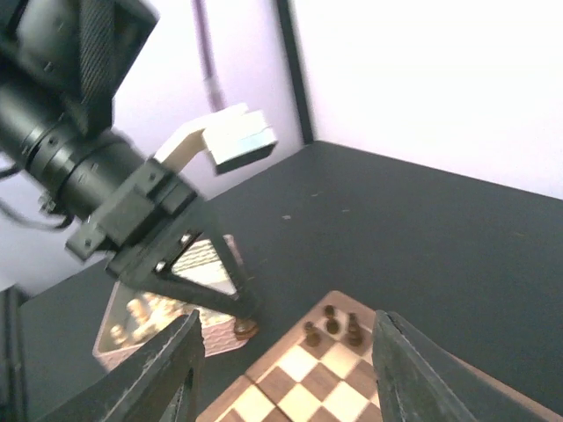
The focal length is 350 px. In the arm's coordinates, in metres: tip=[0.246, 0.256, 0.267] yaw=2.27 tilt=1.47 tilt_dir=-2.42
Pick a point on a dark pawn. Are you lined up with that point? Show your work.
Dark pawn: pixel (332, 327)
Where the gripper would land if lowered vertically: below the picture
Error right in the picture ≈ 0.004 m
Error up in the picture ≈ 0.182 m
Picture right, in the arm's axes = (cos(yaw), sin(yaw)) = (cos(2.27), sin(2.27)) = (-0.644, 0.765)
Picture up, in the arm's axes = (-sin(yaw), cos(yaw)) = (-0.765, -0.644)
Move = error right * picture right + error up * picture up = 0.004 * (-0.644, 0.765) + 0.182 * (-0.765, -0.644) = (-0.142, -0.114) m
Target = tip + move = (0.246, 0.256) + (-0.142, -0.114) = (0.104, 0.142) m
Length of the move = sqrt((-0.142)^2 + (-0.114)^2) = 0.182 m
Lined up (within 0.02 m)? 0.182 >= 0.02, so no
